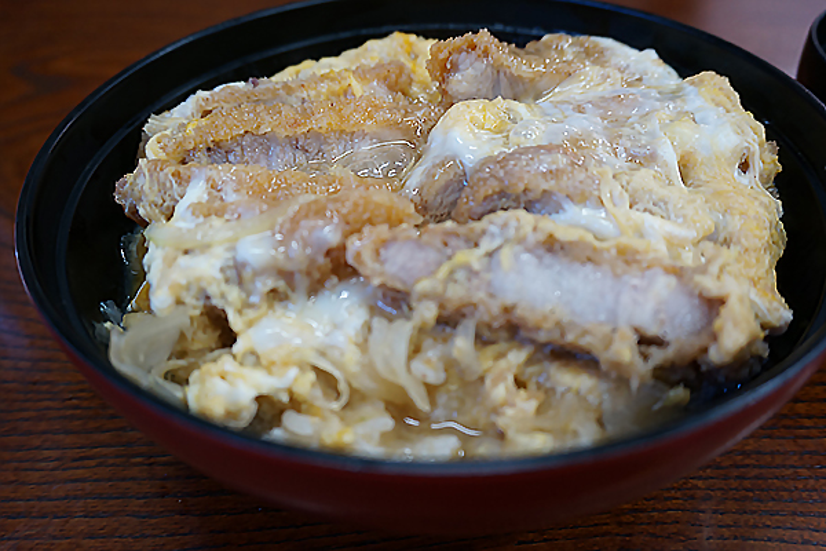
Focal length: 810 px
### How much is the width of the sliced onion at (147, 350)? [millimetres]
14 mm

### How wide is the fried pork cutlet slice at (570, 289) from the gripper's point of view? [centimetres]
2.3 cm

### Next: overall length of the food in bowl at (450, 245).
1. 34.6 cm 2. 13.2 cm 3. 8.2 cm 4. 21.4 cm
2

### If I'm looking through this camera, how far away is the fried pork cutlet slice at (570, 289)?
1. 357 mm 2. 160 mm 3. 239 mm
2

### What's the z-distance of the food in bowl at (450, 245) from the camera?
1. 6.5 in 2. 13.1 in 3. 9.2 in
1

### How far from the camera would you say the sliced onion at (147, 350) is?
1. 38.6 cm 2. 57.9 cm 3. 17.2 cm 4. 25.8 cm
3

